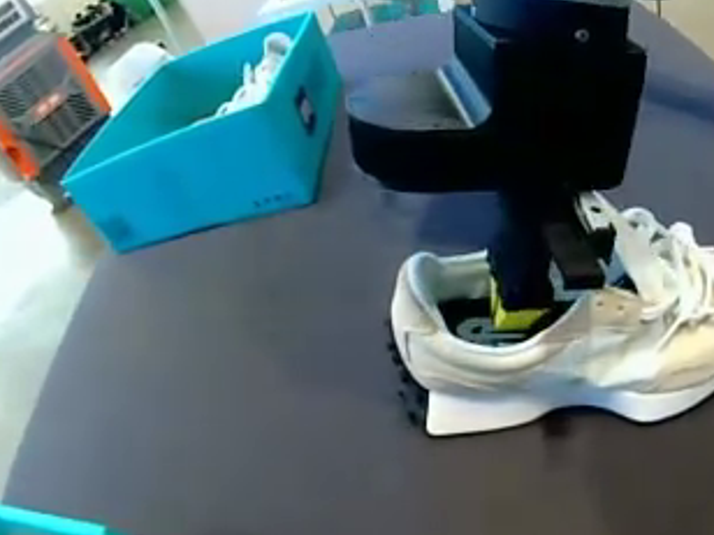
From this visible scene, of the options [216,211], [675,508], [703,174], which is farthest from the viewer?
[216,211]

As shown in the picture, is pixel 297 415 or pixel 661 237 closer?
pixel 661 237

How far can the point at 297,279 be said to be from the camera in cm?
48.4

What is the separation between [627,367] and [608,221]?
0.435ft

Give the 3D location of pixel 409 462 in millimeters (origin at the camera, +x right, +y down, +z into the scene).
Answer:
(37, 133, 317)

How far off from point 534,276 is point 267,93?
36.2 cm

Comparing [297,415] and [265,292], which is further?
[265,292]

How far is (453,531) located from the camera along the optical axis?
0.274 m

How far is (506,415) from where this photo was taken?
306 millimetres

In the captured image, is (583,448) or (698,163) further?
(698,163)

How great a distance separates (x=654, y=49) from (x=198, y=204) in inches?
29.95

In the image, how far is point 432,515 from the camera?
28.6cm

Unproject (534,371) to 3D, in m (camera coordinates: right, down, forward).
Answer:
(0.102, 0.056, 0.264)

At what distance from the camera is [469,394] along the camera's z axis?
0.297 m

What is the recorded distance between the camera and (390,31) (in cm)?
95.4

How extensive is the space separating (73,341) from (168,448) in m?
0.254

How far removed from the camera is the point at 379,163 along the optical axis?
7.34 inches

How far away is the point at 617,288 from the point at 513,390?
0.304 ft

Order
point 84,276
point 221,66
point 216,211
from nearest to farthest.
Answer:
point 216,211, point 221,66, point 84,276

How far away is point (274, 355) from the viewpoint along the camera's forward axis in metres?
0.423

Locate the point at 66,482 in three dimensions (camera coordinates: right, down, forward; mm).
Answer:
(-287, 200, 385)

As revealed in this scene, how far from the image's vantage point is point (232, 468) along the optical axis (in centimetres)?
35.2

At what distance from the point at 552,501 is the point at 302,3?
193.7cm
